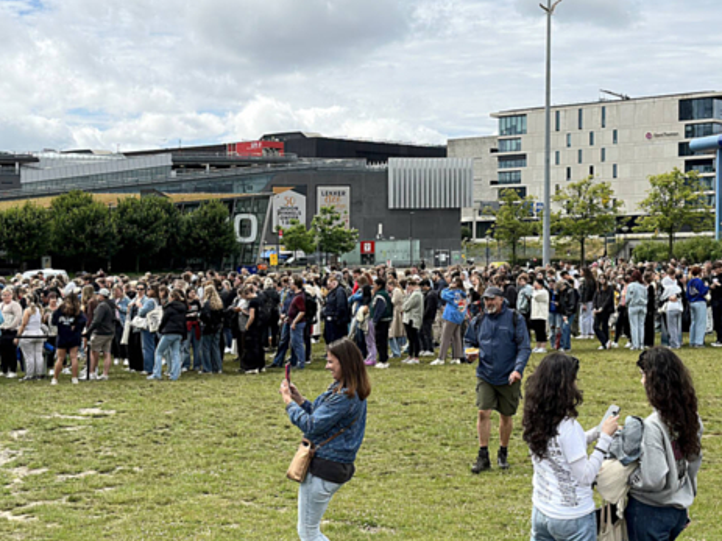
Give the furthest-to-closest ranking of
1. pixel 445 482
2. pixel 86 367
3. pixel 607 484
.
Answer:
pixel 86 367, pixel 445 482, pixel 607 484

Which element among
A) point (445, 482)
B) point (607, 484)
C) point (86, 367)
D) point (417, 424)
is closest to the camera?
point (607, 484)

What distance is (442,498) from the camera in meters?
10.2

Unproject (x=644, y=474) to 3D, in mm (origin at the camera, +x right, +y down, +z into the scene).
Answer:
(1376, 987, 5583)

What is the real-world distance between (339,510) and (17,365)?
14.1 meters

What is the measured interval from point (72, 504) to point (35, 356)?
1127cm

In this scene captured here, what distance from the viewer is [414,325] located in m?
22.9

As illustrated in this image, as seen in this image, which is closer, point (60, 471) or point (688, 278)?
point (60, 471)

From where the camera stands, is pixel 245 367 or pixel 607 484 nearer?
pixel 607 484

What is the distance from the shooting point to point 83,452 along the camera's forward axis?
13.0 m

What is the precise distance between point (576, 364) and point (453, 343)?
1690 cm

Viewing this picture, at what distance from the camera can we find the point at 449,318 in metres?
22.5

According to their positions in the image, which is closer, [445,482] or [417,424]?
[445,482]

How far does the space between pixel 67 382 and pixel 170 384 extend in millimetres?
1840

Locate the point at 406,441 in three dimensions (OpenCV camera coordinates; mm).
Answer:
(521, 1919, 13138)

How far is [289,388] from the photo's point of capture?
23.4 ft

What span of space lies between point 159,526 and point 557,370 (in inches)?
184

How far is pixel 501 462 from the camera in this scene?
37.8 ft

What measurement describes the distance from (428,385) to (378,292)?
14.5 ft

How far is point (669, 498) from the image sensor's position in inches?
221

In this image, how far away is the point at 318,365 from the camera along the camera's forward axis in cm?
2234

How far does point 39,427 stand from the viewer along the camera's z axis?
49.4 feet

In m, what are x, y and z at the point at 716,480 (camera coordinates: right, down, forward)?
(3.25, 1.92, 10.49)
